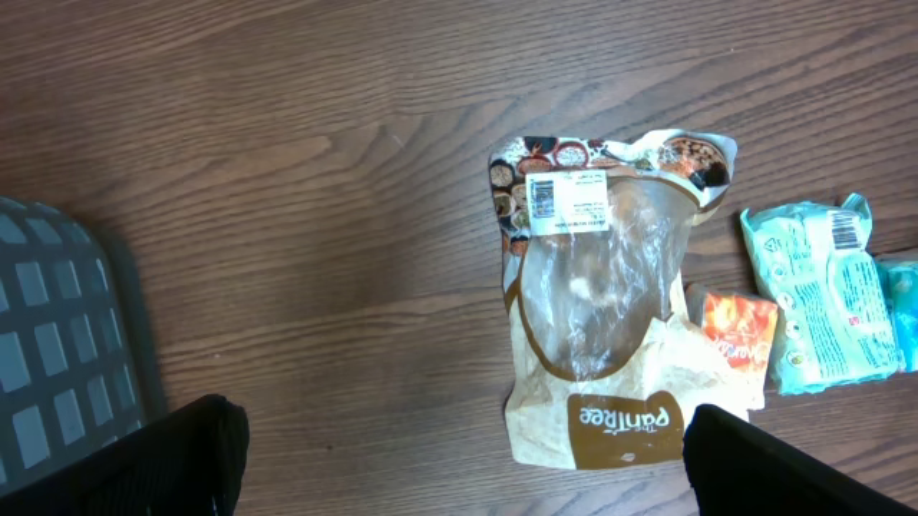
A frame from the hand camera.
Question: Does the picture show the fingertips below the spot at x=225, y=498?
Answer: No.

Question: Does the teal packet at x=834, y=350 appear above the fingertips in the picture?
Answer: Yes.

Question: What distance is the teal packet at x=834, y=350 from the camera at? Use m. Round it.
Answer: Roughly 0.29 m from the viewpoint.

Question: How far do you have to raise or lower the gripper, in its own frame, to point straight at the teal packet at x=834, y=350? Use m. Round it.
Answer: Shift 0.11 m down.

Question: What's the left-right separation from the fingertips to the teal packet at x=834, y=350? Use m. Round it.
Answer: 0.24 m to the right, roughly.

